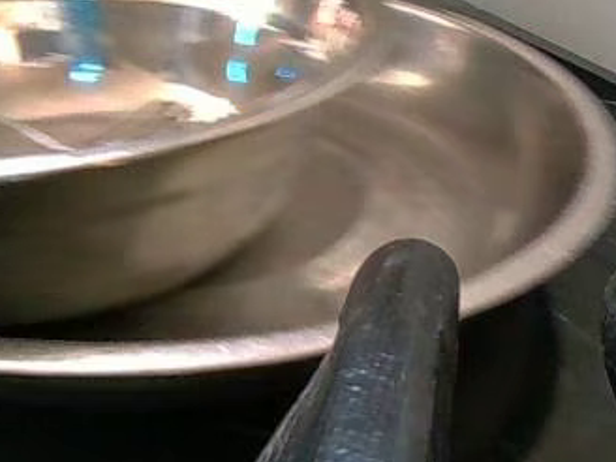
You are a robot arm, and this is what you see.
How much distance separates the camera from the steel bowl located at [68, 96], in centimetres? Around 20.6 cm
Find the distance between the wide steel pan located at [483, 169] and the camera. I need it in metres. Around 0.194 m
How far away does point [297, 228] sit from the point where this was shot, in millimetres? Around 187 mm
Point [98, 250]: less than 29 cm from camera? Yes
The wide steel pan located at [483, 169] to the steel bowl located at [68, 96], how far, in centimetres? Around 10.9 cm
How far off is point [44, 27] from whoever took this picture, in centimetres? Around 20.7 cm
